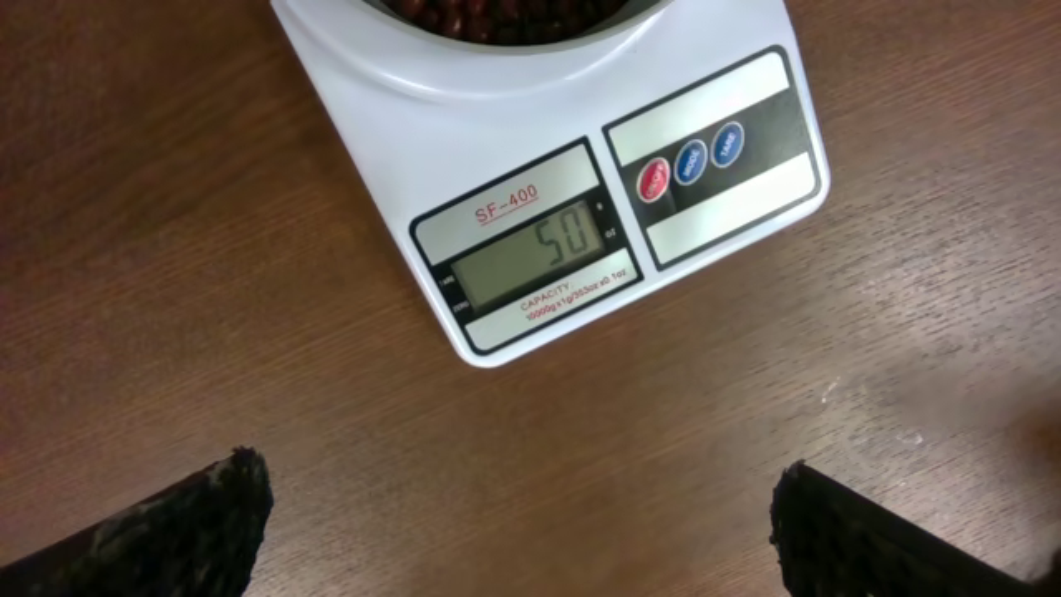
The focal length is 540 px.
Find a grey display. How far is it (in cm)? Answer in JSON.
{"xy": [557, 241], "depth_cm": 18.9}
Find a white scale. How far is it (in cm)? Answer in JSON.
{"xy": [581, 168], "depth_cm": 18.3}
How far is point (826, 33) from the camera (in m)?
0.203
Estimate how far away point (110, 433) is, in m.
0.206
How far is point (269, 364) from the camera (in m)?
0.207
